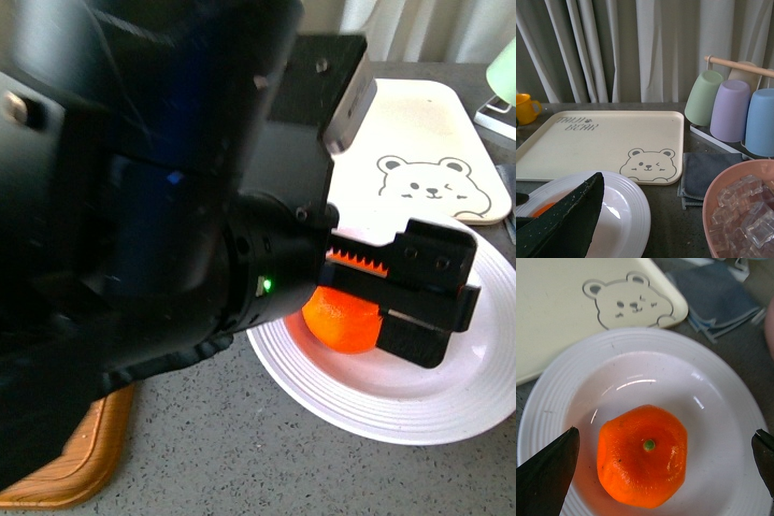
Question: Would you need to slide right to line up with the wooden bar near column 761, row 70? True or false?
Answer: true

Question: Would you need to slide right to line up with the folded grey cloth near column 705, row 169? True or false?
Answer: true

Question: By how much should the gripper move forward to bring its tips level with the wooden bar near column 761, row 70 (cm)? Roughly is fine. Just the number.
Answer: 34

